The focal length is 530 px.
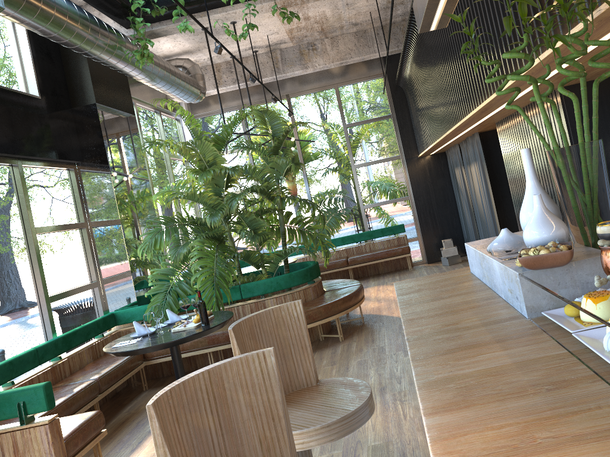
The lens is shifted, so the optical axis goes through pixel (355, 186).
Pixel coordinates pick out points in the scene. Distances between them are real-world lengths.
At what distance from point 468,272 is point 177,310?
421 cm

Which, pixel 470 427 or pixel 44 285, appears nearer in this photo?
pixel 470 427

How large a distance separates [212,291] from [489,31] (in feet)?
12.8

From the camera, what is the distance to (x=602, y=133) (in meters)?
3.93

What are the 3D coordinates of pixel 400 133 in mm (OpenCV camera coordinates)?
(850, -1007, 10102)

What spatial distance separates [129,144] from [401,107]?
509cm

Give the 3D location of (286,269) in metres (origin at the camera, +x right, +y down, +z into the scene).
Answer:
(-0.90, 1.09, 6.88)

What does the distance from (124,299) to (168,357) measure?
3.54 ft

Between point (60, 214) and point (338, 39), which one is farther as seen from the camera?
point (338, 39)

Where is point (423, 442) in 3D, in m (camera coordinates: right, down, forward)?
(0.42, 1.56, 3.22)

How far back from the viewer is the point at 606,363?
111 centimetres

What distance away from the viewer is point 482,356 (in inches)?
57.4

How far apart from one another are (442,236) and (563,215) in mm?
8167

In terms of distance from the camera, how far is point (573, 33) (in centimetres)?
206

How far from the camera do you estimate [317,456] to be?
3331 mm

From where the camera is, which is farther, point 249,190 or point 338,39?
point 338,39

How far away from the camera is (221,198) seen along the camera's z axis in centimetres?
665

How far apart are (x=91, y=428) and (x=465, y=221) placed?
6.85 meters

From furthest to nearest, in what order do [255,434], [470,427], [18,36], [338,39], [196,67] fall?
[338,39] → [196,67] → [18,36] → [255,434] → [470,427]

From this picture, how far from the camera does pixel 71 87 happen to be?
6.22 m

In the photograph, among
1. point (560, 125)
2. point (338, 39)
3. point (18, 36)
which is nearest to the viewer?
point (560, 125)

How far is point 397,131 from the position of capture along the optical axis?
10.3m

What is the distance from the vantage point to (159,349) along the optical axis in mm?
4160
